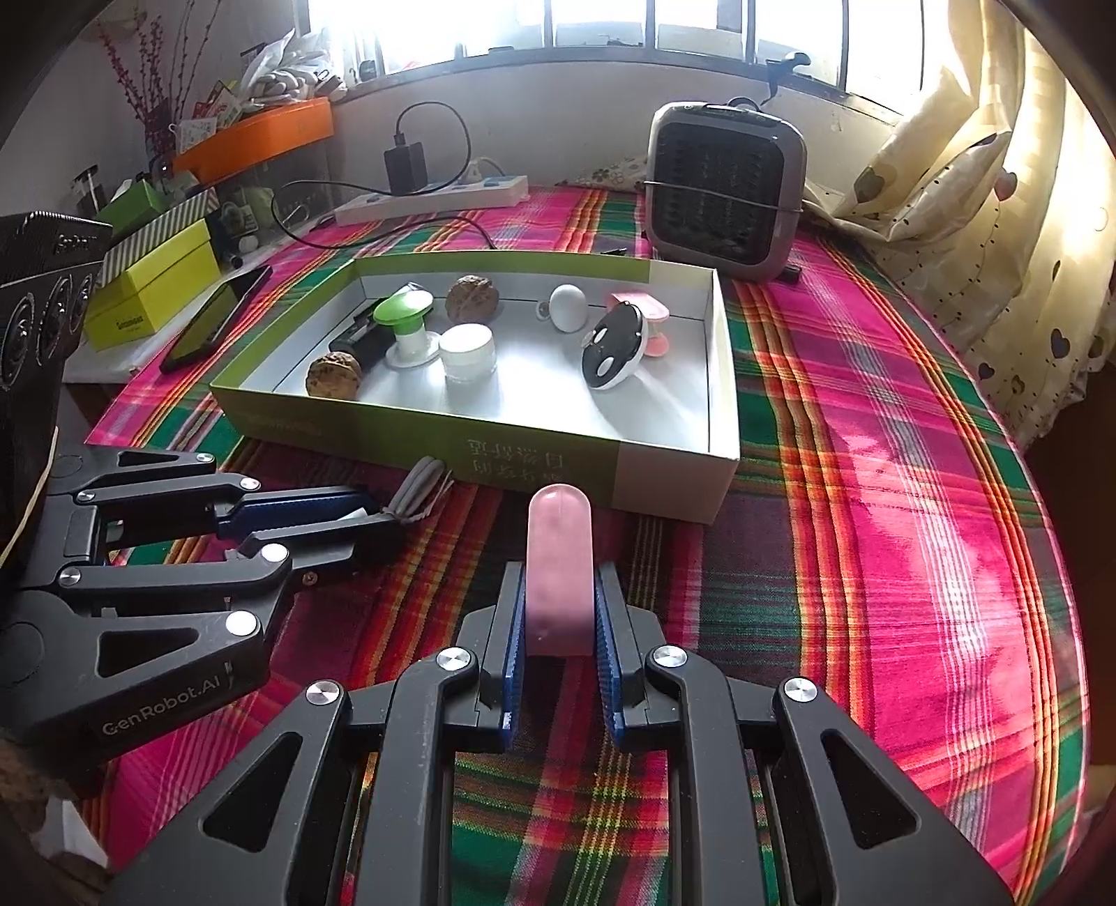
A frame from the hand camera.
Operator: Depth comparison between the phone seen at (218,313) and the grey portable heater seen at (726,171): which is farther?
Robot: phone
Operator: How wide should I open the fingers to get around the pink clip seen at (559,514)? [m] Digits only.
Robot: 0.017
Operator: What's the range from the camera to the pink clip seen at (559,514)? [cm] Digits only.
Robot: 11.8
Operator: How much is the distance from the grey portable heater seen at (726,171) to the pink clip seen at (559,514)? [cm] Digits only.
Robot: 26.7
